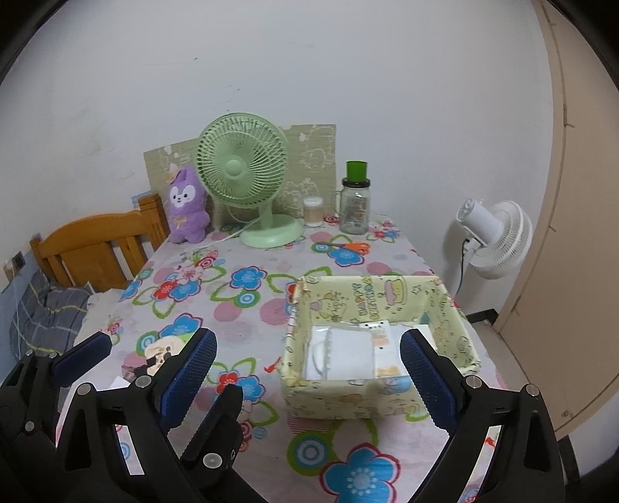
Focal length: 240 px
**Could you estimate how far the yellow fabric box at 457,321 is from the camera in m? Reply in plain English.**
About 0.227 metres.

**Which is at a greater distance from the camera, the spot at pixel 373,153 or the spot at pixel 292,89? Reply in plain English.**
The spot at pixel 373,153 sits farther back.

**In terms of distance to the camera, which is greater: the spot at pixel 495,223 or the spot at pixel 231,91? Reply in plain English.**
I think the spot at pixel 495,223.

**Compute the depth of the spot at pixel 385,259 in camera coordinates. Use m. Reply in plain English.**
Around 0.510 metres.

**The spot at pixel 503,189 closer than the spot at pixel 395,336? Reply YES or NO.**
NO

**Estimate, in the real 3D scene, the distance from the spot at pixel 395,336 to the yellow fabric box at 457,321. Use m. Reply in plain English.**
My estimate is 0.110 metres.

